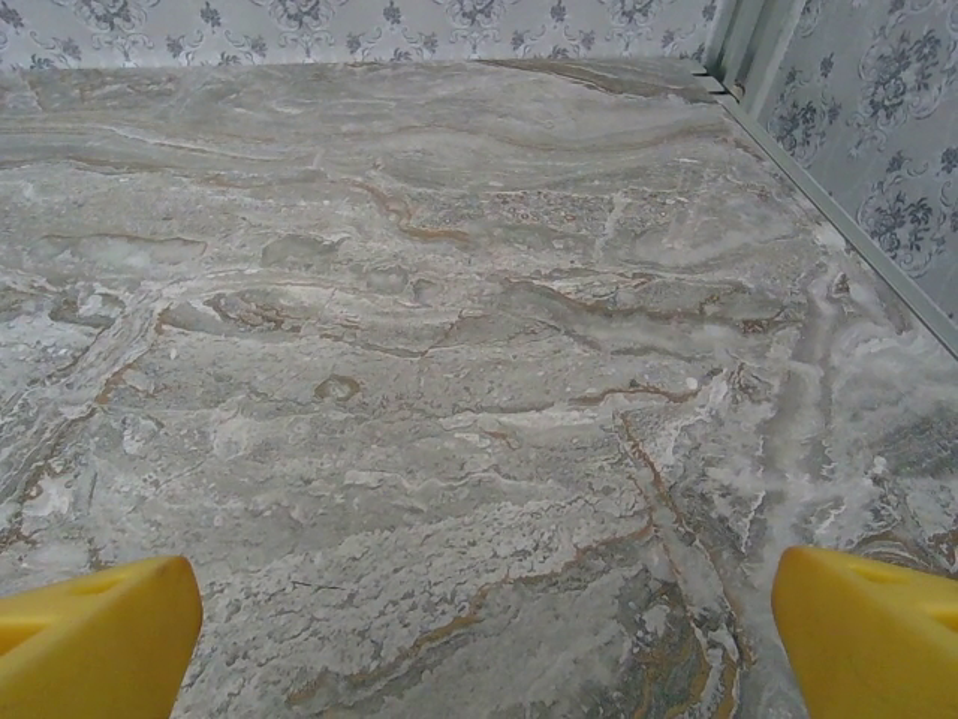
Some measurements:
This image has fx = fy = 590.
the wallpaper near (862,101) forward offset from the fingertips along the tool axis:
12 in
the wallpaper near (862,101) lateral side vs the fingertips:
right
